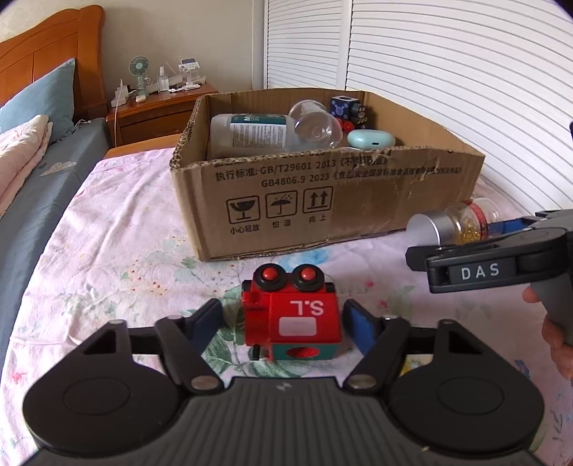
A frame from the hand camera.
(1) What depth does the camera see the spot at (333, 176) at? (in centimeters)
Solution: 16.3 cm.
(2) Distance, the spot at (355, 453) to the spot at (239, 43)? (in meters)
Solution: 1.600 m.
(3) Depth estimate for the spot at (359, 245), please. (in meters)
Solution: 0.204 m.
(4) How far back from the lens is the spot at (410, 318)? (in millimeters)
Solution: 157 mm.
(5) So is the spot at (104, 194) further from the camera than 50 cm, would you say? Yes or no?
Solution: No.
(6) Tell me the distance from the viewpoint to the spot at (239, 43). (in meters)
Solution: 1.153 m.
